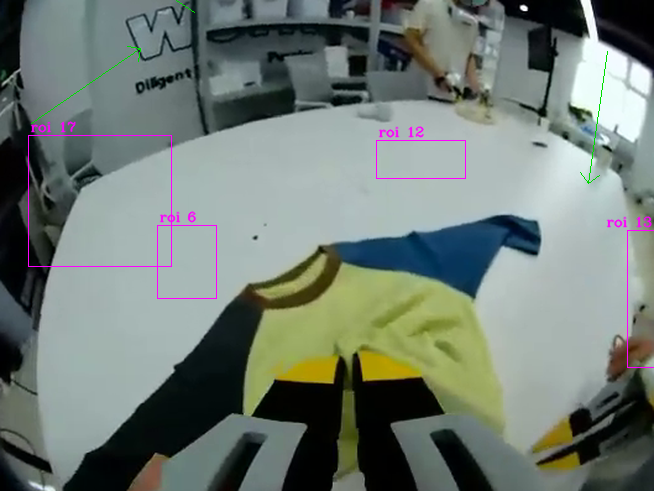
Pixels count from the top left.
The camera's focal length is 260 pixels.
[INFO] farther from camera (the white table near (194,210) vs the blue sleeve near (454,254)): the white table
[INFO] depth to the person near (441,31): 98.4 cm
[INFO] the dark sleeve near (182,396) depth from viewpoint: 21.4 cm
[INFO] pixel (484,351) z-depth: 24.8 cm
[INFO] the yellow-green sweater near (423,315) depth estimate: 28.9 cm
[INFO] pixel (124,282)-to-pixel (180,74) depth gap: 134.1 cm
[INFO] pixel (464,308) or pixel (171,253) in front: pixel (464,308)
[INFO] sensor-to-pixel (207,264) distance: 35.8 cm
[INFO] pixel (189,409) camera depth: 20.5 cm
